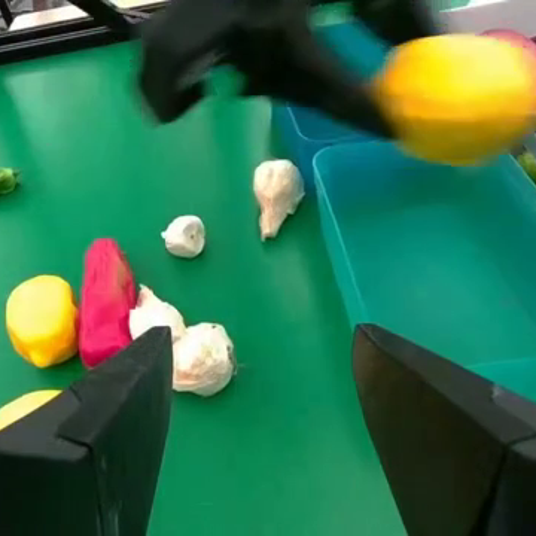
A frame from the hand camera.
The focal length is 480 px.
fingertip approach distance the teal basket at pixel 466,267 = 22 centimetres.
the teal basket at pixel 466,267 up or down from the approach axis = Down.
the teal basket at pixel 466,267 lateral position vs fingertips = 17 centimetres to the right.
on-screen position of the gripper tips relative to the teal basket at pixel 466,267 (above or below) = Below.
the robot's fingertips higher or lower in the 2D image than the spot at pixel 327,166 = Lower.
